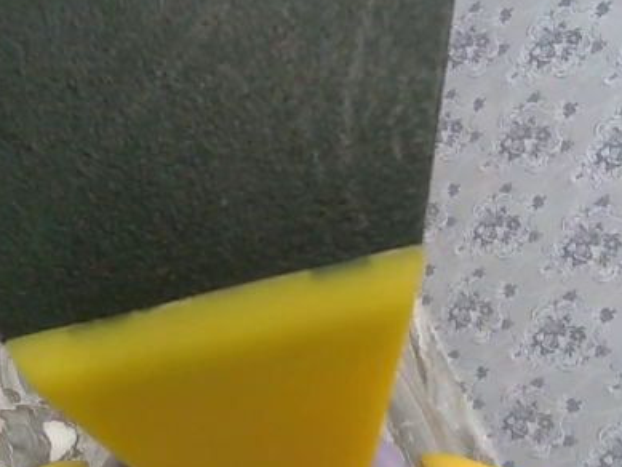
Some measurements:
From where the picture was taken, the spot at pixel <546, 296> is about 59.8 centimetres away.
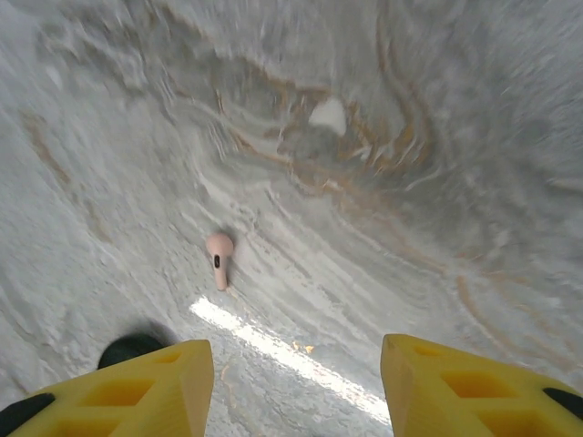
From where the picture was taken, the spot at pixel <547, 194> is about 16.2 centimetres away.
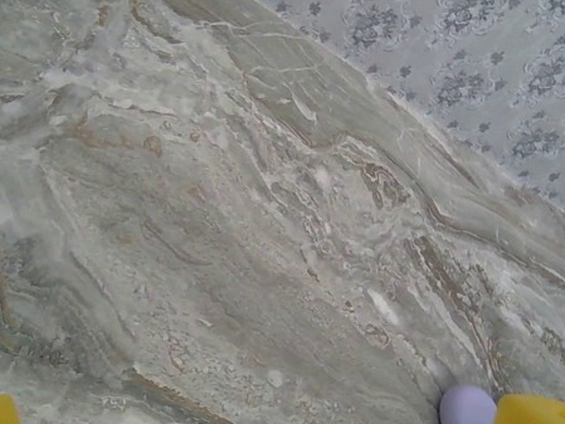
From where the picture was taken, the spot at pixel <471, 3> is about 47.3 centimetres away.
